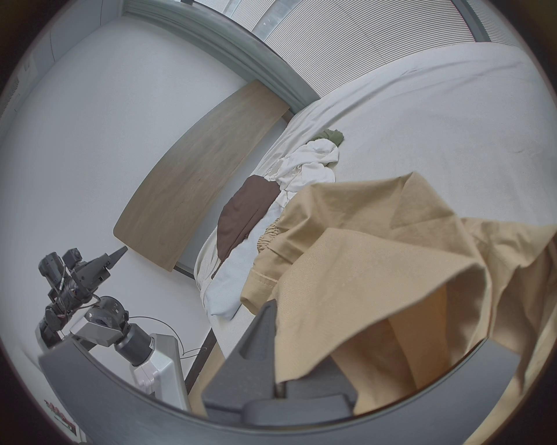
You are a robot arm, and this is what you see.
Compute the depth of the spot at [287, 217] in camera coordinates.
That's 18.9 cm.
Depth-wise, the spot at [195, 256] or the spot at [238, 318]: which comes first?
That's the spot at [238, 318].
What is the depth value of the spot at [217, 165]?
81.9 cm or so.
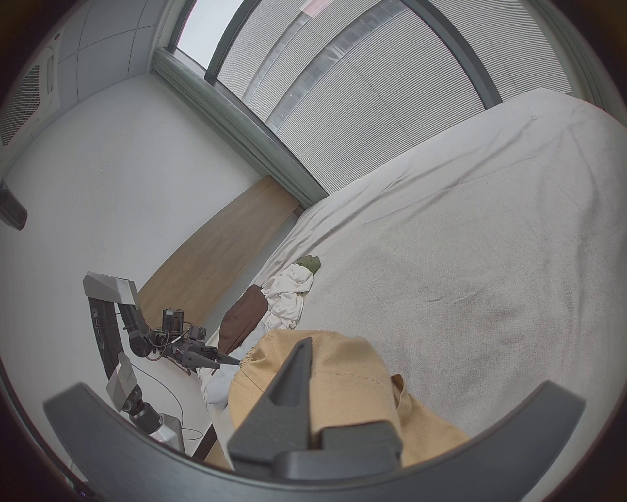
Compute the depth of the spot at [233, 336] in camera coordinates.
That's 52.7 cm.
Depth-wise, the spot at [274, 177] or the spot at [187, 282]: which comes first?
That's the spot at [187, 282].
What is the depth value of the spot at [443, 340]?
16.6 cm or so.
